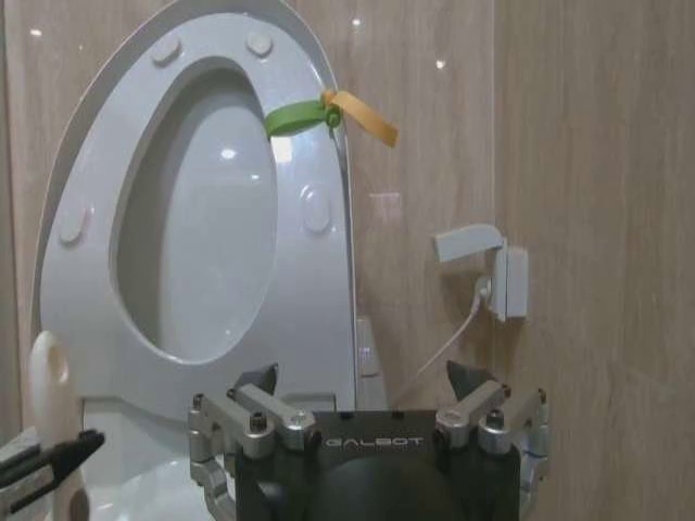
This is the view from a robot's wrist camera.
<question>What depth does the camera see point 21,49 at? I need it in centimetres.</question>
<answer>80.6</answer>
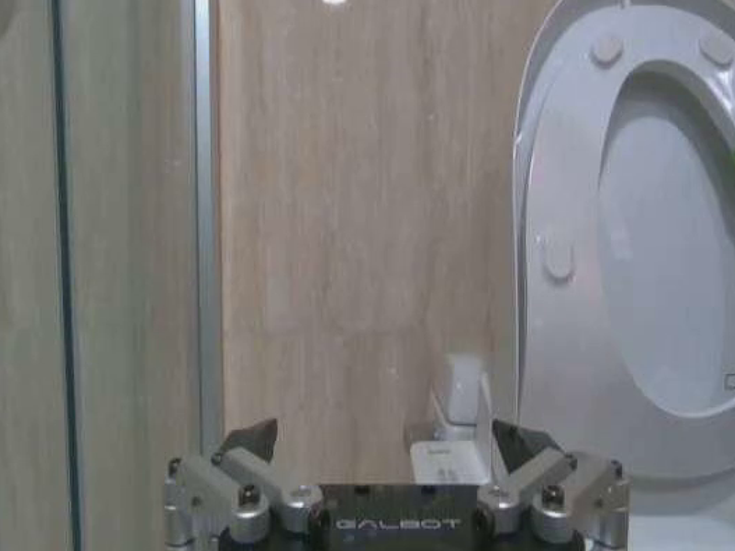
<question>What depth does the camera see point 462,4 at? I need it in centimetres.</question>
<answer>81.2</answer>
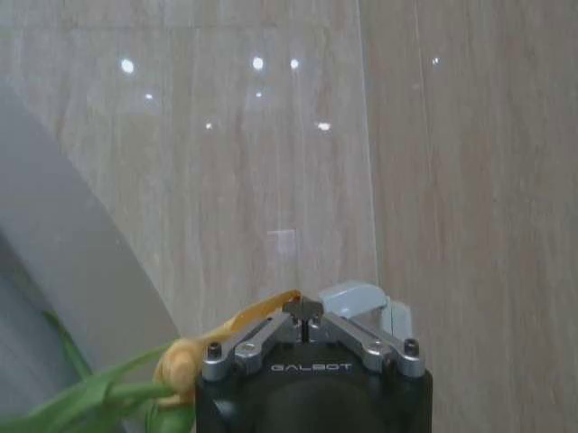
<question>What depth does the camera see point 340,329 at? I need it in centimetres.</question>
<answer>15.0</answer>
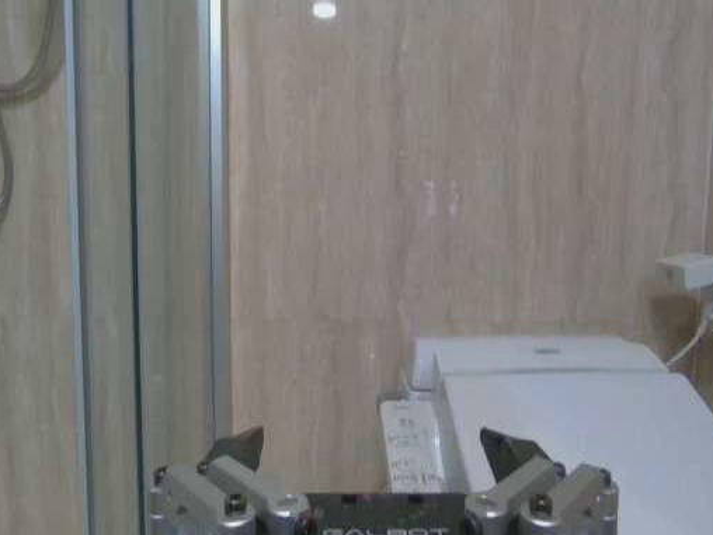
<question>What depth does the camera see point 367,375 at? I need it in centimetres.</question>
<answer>100.0</answer>
